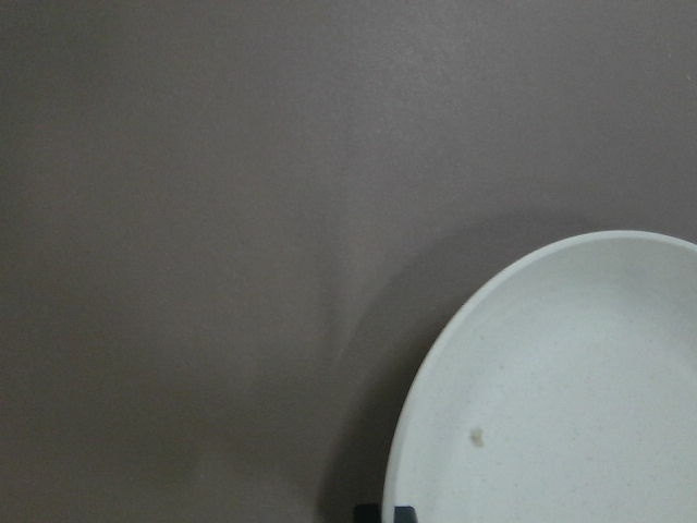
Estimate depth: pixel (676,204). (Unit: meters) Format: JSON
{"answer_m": 0.23}
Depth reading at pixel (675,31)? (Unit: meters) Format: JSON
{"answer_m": 0.25}
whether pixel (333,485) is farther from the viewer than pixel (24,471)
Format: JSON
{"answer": true}
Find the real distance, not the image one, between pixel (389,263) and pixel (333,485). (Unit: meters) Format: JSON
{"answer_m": 0.08}
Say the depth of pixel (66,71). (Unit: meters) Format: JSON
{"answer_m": 0.16}
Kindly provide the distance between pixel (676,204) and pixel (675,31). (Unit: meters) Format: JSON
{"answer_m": 0.09}
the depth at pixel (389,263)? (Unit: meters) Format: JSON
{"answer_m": 0.18}
